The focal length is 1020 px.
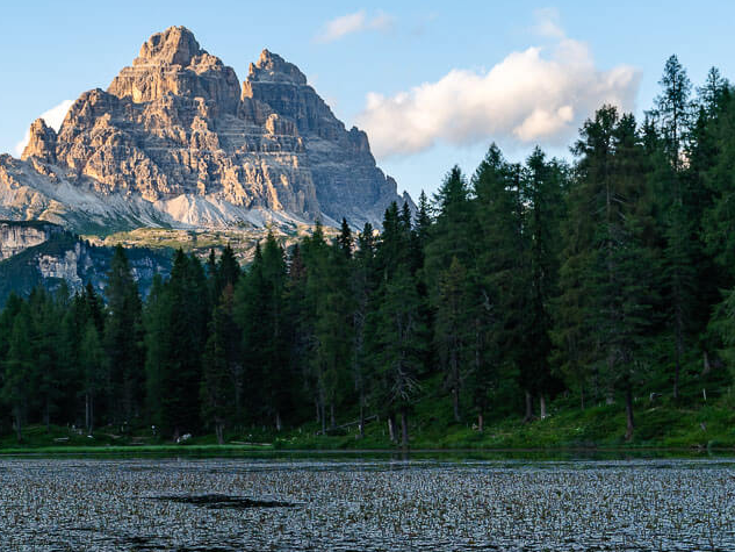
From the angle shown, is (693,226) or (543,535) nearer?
(543,535)

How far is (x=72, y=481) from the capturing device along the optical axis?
39.6m

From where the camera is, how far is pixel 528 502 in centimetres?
2645

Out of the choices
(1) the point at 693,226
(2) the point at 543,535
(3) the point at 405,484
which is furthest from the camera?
(1) the point at 693,226

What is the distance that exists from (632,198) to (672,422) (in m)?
18.8

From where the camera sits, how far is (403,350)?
8047 centimetres

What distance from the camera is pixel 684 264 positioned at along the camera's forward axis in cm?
7519

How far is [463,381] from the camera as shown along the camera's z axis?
79.0 metres

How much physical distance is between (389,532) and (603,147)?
62147mm

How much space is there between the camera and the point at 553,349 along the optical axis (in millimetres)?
77050

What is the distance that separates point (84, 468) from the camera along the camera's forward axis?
52.3 meters

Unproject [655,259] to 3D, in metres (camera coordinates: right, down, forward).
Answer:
(20.20, -0.92, 75.47)

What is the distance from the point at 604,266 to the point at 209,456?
30.1 m

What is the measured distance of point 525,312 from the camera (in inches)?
3088

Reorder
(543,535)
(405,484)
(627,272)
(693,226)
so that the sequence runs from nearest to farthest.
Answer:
(543,535) < (405,484) < (627,272) < (693,226)

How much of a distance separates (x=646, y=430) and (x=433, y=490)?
3927 centimetres

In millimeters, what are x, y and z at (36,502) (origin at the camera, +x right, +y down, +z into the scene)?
(-9818, 6691, 28941)

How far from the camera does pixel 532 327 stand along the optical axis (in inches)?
3057

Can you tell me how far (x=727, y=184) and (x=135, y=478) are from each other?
54712 millimetres

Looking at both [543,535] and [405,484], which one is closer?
[543,535]

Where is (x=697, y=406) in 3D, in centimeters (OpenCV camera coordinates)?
(2183, 885, 7015)

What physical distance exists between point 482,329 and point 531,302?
442 centimetres

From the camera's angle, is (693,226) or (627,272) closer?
(627,272)
